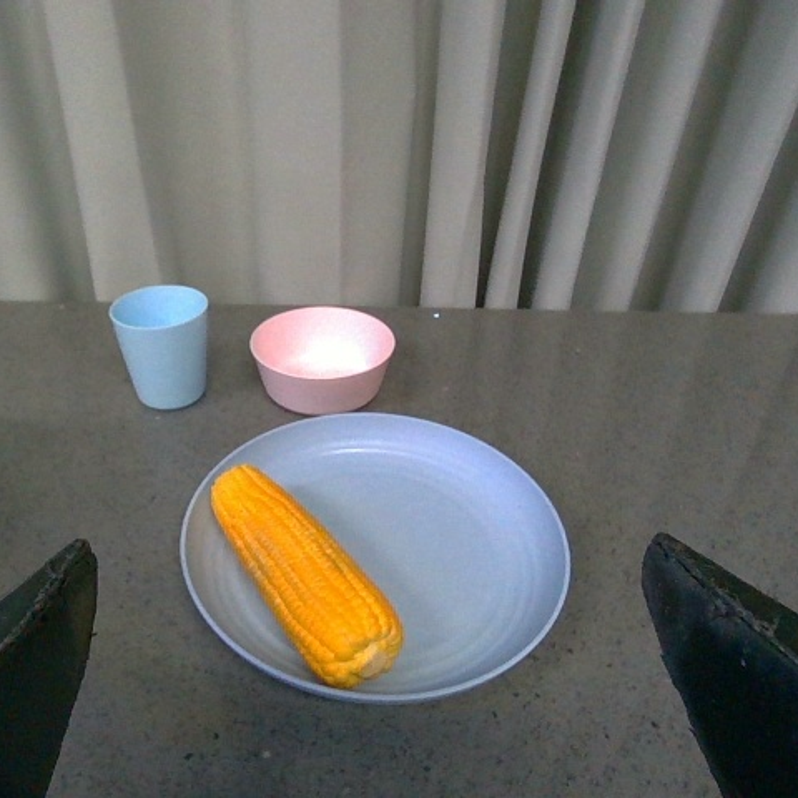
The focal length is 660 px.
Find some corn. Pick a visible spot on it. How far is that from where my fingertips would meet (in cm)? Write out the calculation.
Where the fingertips would meet: pixel (365, 555), depth: about 10.0 cm
Corn: pixel (339, 622), depth: about 31.5 cm
Ahead = object depth - fingertip depth = 31.5 - 10.0 = 21.5 cm
Right of the fingertips: about 0.5 cm
Down from the fingertips: about 8.1 cm
Straight-line distance = sqrt(ahead^2 + right^2 + down^2) = sqrt(21.5^2 + 0.5^2 + 8.1^2) = 23.0 cm
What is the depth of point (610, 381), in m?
0.584
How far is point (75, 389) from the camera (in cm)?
57.1
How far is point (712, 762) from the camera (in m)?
0.086
